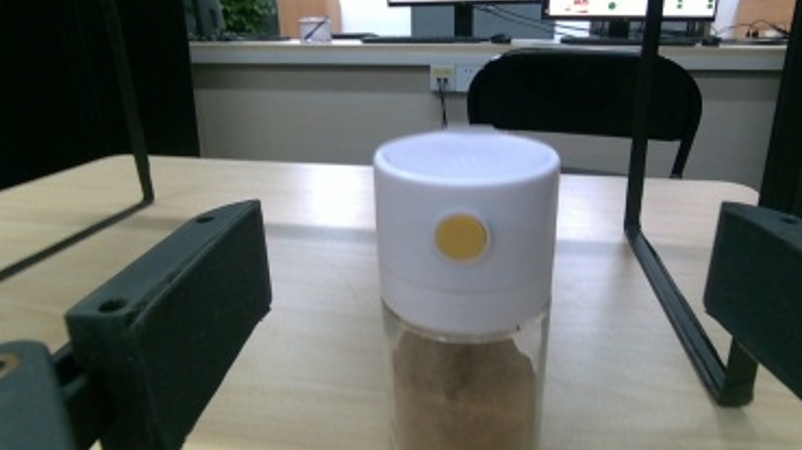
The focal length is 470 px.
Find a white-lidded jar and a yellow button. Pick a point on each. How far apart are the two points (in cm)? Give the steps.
White-lidded jar: pixel (468, 179), depth ≈ 12.7 cm
Yellow button: pixel (461, 238), depth ≈ 13.0 cm
Difference across the image ≈ 1.6 cm
Depth difference = 13.0 - 12.7 = 0.3 cm
Distance = sqrt(difference across the image^2 + depth difference^2) = sqrt(1.6^2 + 0.3^2) = 1.6 cm
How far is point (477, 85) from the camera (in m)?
0.930
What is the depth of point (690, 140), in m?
0.894
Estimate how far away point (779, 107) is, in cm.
17.9
